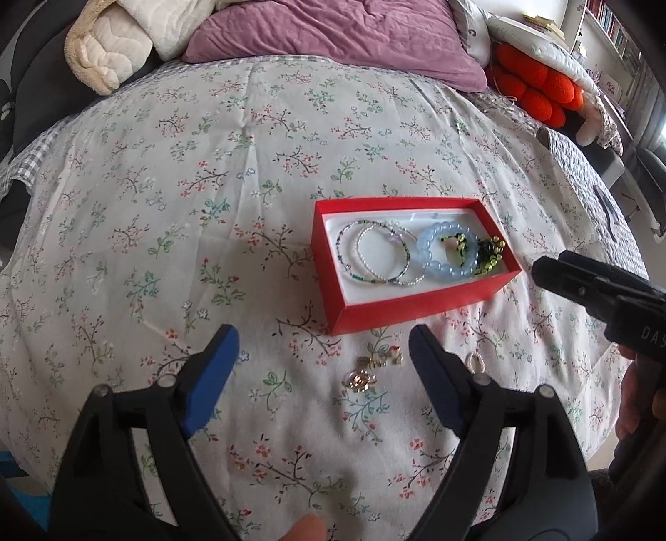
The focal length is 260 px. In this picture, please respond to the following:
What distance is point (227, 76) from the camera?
34.3 centimetres

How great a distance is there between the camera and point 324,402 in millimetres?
175

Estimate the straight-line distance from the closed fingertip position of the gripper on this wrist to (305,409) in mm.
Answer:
87

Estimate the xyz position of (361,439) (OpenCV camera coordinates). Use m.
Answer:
(0.030, 0.135, 0.158)

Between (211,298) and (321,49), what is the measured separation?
59.2 centimetres

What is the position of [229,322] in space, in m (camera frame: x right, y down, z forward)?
(-0.074, 0.049, 0.192)

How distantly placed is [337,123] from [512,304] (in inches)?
13.07

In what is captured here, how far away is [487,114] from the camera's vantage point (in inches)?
18.93

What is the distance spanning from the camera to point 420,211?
228mm

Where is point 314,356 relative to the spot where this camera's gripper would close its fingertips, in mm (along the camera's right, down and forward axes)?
(-6, 39, 60)

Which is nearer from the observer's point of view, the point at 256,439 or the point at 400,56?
the point at 256,439

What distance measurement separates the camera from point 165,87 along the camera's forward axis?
0.330 metres

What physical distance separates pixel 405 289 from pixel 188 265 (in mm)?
190

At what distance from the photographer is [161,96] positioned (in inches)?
12.49

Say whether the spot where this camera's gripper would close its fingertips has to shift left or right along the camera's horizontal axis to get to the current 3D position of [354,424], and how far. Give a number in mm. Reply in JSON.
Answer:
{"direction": "right", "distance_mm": 25}

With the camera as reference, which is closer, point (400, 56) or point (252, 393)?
point (252, 393)

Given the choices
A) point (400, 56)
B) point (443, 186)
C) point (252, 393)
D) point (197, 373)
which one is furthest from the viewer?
point (400, 56)

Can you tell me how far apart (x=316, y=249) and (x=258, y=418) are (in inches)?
5.72

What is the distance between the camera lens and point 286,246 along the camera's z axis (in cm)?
23.9

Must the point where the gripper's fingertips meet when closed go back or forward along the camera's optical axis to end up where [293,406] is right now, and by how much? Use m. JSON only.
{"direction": "forward", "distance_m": 0.040}

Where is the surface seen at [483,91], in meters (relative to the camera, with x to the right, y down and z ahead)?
(0.493, -0.518, 0.533)

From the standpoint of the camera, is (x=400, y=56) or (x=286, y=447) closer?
(x=286, y=447)

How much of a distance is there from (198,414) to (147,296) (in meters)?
0.180

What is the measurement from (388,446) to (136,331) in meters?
0.230

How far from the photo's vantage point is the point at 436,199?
0.736 ft

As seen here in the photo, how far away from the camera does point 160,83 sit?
0.341 metres

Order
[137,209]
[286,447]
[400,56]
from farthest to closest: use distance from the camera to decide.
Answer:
[400,56] → [137,209] → [286,447]
